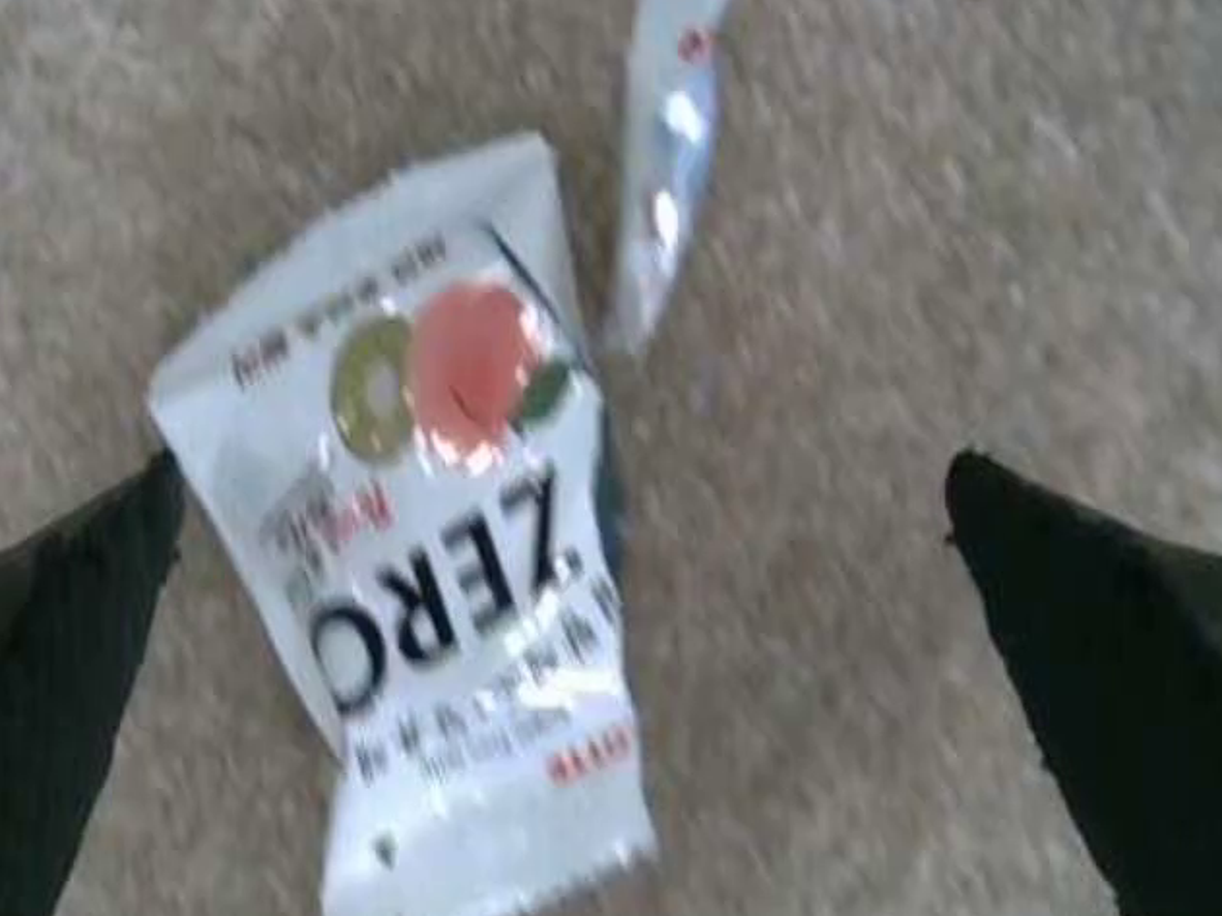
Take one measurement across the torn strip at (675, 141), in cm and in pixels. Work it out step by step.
Physical size ≈ 1.4 cm
Opposite edges: (622, 136), (715, 145)
Apparent size = sqrt((715 - 622)^2 + (145 - 136)^2) = 93 px
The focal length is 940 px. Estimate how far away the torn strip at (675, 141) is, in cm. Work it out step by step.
Depth = focal length * physical size / apparent size = 940 * 1.4 / 93 = 14.2 cm
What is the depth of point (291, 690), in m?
0.16
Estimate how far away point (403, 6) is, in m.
0.15
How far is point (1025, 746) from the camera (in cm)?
15.1
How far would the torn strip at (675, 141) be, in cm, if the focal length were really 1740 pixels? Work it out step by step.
Depth = focal length * physical size / apparent size = 1740 * 1.4 / 93 = 26.2 cm
